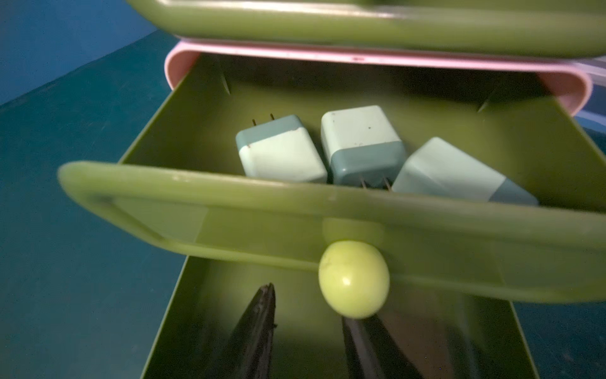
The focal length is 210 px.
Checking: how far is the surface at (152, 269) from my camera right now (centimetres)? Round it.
19cm.
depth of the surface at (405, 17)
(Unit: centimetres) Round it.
7cm.
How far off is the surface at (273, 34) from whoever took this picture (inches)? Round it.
3in.
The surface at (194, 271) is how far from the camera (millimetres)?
149mm.
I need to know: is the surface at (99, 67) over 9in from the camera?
Yes.
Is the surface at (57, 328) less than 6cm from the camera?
No.
